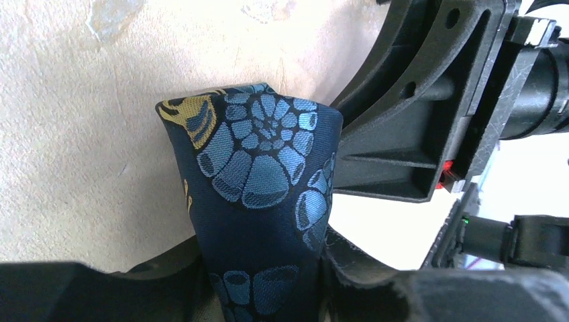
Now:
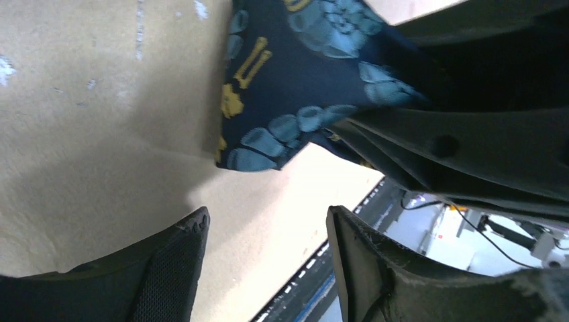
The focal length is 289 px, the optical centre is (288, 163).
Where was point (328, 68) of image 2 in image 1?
moved
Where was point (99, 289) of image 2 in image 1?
on the gripper
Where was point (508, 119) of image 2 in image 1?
moved
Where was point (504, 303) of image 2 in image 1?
on the gripper
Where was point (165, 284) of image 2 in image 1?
on the gripper
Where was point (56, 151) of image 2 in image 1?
out of view
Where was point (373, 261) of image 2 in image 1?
on the gripper
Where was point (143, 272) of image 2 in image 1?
on the gripper
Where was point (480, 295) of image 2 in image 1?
on the gripper
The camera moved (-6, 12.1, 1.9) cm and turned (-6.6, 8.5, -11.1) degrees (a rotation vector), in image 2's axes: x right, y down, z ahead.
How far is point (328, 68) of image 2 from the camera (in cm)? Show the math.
Same point in image 1: it moved, so can't triangulate
Estimated depth ≈ 9.8 cm
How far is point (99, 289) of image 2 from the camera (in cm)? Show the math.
Same point in image 1: it moves with the camera, so can't triangulate
Estimated depth ≈ 6.0 cm
